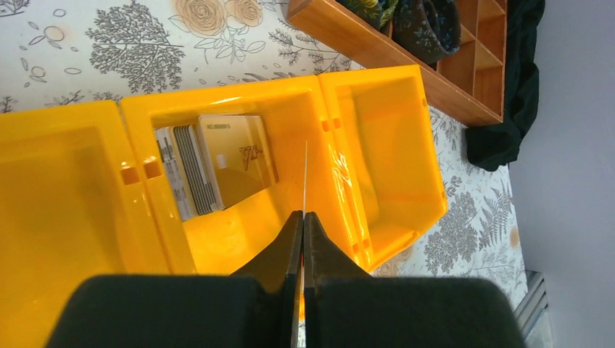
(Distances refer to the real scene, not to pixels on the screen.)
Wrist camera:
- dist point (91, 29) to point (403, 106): 10 in
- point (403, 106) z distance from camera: 12 in
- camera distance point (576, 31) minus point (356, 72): 11 in
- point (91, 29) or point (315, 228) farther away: point (91, 29)
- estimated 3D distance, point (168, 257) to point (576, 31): 27 in
